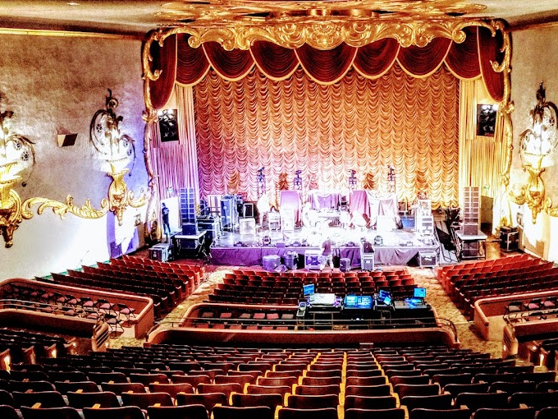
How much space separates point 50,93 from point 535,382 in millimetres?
13617

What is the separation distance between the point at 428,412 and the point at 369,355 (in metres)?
4.43

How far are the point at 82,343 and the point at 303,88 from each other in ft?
40.8

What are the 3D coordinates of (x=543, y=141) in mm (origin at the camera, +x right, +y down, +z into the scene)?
(7536, -1925, 15078)

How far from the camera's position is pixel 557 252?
15.3 m

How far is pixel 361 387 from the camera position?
224 inches

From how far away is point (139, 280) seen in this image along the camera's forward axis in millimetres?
14102

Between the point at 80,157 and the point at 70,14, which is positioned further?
the point at 80,157

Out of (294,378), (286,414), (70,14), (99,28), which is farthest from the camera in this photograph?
(99,28)

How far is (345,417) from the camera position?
4576mm

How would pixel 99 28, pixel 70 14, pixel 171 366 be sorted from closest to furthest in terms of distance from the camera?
1. pixel 171 366
2. pixel 70 14
3. pixel 99 28

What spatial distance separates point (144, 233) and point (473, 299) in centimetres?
1118

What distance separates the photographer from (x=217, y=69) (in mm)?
17391

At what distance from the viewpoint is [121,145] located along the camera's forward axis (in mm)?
17143

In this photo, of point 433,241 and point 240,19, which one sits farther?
point 433,241

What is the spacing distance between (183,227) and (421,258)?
7.92m

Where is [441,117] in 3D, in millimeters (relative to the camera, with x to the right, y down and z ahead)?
(5876, -3299, 19252)

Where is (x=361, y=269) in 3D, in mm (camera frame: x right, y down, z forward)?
(2501, 1813, 16452)

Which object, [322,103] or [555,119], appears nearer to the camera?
[555,119]

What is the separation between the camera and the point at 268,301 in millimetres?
12375

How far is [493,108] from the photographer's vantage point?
57.7 ft

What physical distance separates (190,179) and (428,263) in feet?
30.4

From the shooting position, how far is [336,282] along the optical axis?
13464 millimetres
